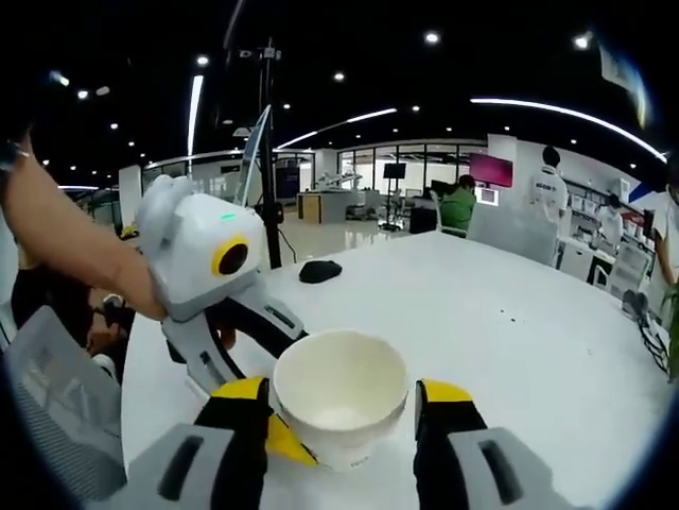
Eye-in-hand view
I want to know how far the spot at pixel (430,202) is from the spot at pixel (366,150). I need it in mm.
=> 2264 millimetres
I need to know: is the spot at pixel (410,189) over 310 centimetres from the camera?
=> yes
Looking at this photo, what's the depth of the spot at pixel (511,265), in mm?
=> 612 millimetres
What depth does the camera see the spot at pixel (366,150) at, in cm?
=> 488.6 centimetres
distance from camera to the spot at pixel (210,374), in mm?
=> 114 millimetres
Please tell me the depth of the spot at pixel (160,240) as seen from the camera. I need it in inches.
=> 4.0 inches
